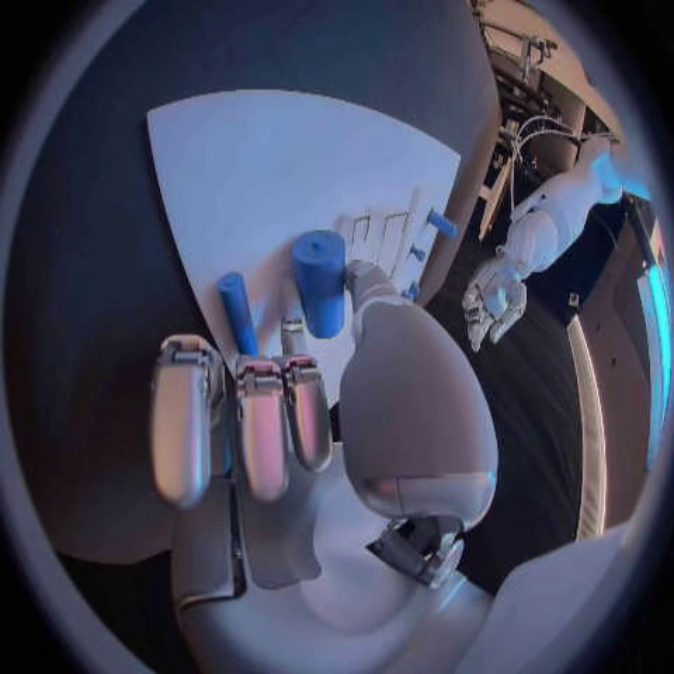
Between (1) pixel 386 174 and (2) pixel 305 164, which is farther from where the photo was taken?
(1) pixel 386 174

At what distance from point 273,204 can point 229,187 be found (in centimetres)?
2.4

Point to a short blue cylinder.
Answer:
(319, 281)

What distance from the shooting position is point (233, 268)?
0.088 metres

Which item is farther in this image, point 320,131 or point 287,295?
point 287,295

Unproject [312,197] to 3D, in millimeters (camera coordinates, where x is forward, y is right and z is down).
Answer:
(99, -12, -65)

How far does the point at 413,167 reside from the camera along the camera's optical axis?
0.151 meters

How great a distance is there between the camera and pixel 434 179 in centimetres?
19.7

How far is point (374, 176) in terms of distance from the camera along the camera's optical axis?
123mm

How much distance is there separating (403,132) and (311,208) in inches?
4.07

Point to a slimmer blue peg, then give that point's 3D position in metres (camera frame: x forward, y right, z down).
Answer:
(235, 311), at (0.093, -0.052, -0.011)

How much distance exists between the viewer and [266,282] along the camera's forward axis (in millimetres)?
108

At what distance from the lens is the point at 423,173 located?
17.1cm

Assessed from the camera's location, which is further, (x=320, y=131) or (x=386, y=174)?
(x=386, y=174)

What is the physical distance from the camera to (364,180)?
119 mm

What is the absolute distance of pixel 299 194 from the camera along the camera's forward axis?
0.093 metres

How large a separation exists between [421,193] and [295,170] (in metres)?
0.180

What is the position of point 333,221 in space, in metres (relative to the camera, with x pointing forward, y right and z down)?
(0.120, 0.000, -0.062)

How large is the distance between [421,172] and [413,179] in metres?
0.022
